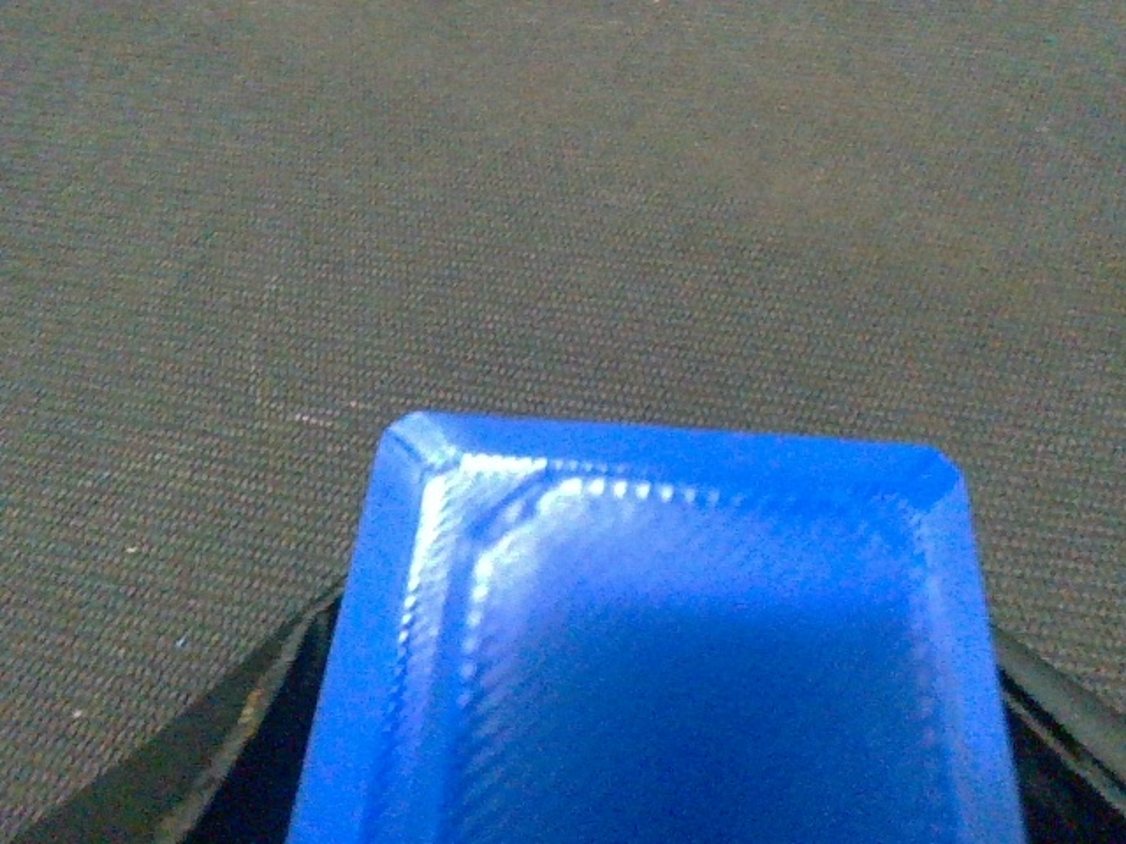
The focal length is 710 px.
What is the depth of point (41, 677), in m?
0.112
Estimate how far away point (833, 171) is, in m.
0.156
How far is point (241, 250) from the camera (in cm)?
15.0
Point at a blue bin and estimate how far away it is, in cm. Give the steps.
Pixel: (616, 633)
Edge pixels: (338, 628), (987, 628)
Apparent span = 987 - 338 = 649 px
Real span: about 5.9 cm
Distance = focal length * real span / apparent span = 710 * 5.9 / 649 = 6.5 cm
